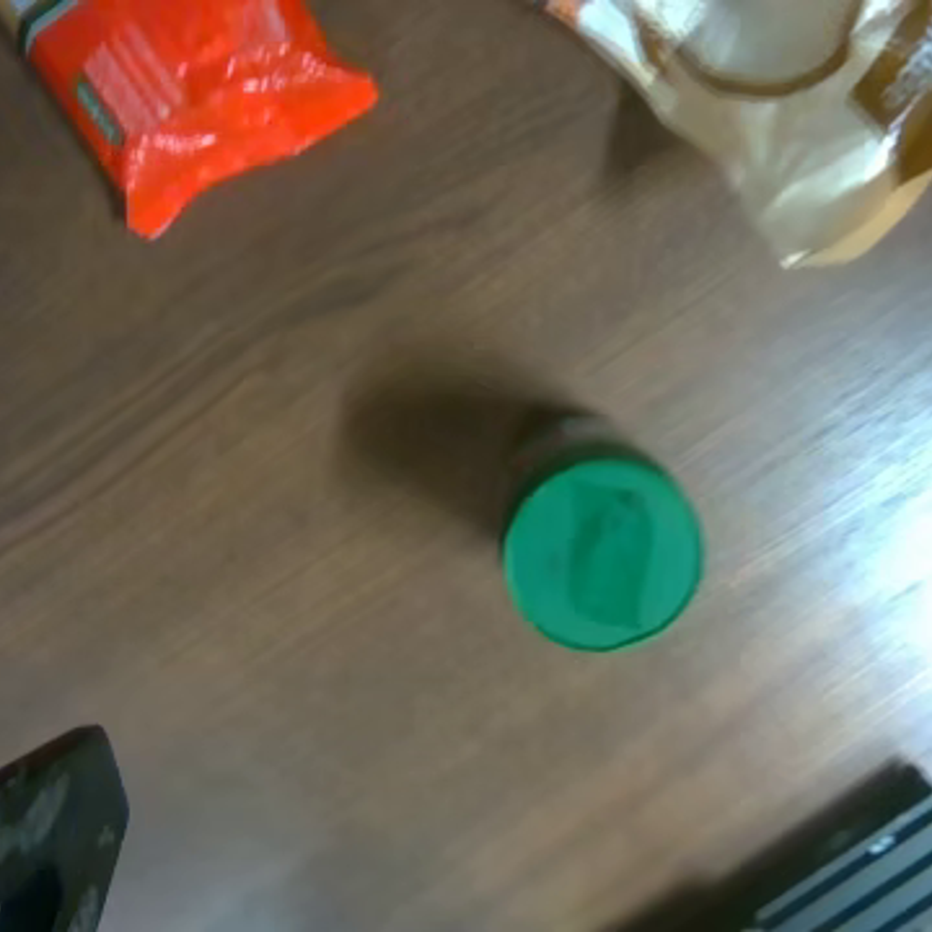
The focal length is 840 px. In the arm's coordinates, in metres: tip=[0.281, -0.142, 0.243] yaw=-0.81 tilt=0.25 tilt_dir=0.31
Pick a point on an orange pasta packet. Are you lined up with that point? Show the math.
Orange pasta packet: at (203, 86)
Going straight down, the gripper lands at: (503, 425)
Gap right in the picture ≈ -0.100 m
Gap up in the picture ≈ 0.121 m
Picture right, in the arm's axes = (cos(yaw), sin(yaw)) = (cos(-0.81), sin(-0.81)) = (0.689, -0.724)
Picture up, in the arm's axes = (-sin(yaw), cos(yaw)) = (0.724, 0.689)
Move = gap right × picture right + gap up × picture up = -0.100 × (0.689, -0.724) + 0.121 × (0.724, 0.689) = (0.019, 0.156) m
Target = tip + move = (0.281, -0.142) + (0.019, 0.156) = (0.300, 0.014) m
Length of the move = √(0.019² + 0.156²) = 0.157 m
Lined up (within 0.02 m)? 0.157 ≥ 0.02, so no
